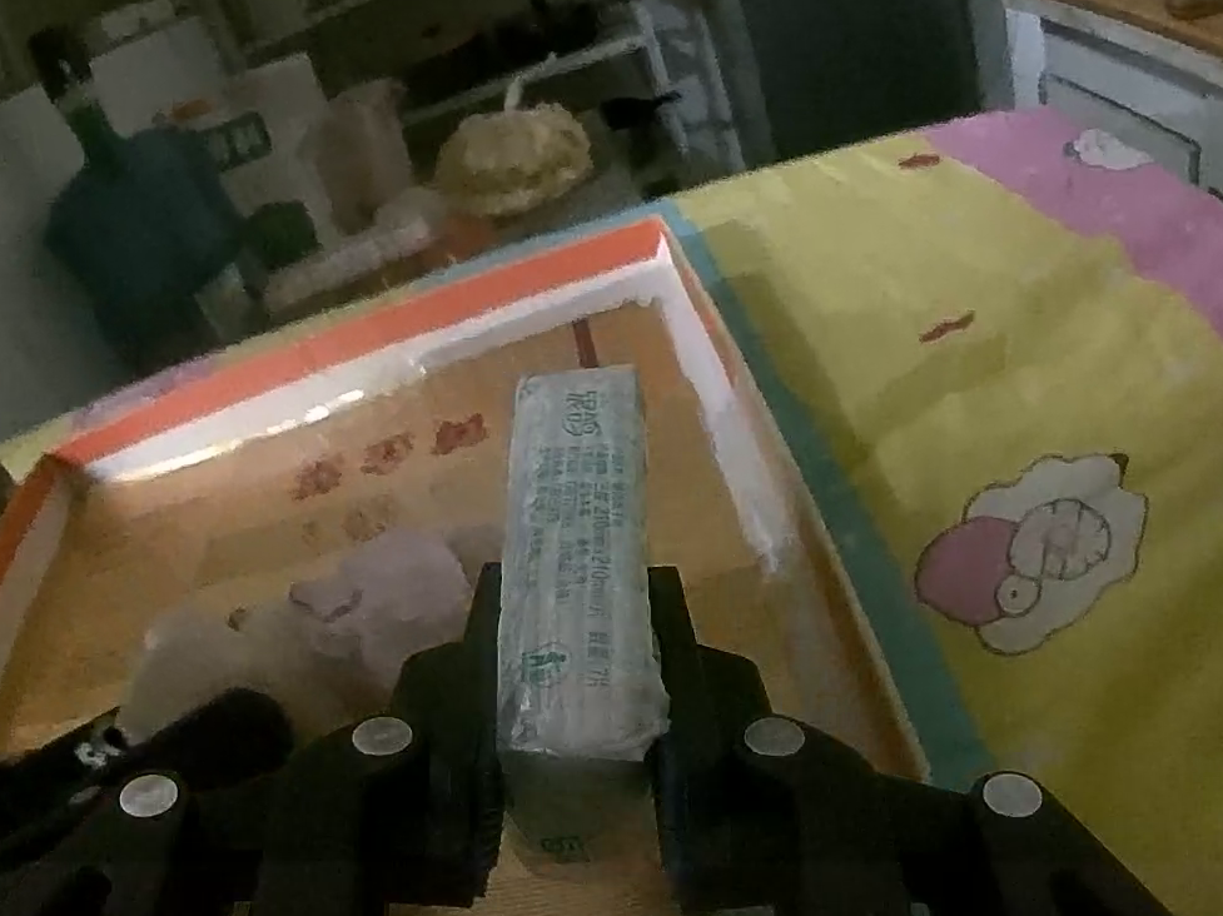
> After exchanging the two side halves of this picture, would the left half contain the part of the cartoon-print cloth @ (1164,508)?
yes
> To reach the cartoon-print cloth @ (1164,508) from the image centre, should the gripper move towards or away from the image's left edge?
away from
